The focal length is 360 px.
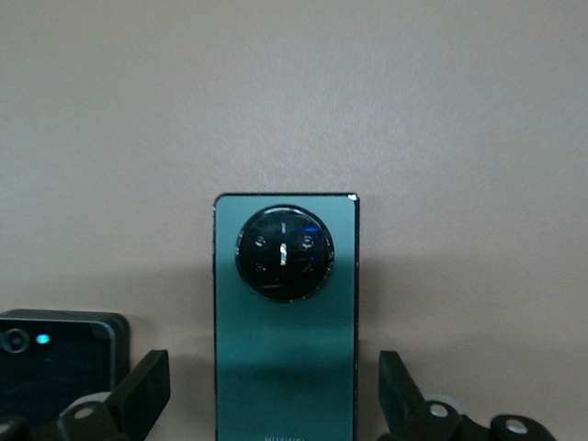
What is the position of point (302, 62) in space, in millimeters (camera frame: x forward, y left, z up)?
(180, -3, 82)

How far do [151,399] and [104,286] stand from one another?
82 mm

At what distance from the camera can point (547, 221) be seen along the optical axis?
17.6 cm

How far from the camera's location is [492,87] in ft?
0.57

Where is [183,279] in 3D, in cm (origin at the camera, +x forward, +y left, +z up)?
(18.7, 6.0, -2.9)

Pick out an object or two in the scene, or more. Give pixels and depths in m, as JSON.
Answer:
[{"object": "green phone", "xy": [285, 322], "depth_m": 0.168}, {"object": "black phone", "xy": [53, 366], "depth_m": 0.175}]

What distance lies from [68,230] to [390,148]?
0.572 feet

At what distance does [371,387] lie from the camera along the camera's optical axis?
0.600 feet

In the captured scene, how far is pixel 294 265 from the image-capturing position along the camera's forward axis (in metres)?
0.16

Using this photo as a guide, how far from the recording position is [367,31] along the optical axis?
0.18 metres

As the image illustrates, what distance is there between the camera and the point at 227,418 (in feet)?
0.56

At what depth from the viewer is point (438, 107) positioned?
17.7cm

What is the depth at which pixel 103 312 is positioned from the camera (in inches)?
7.39

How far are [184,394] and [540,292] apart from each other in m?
0.19

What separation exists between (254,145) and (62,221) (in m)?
0.11
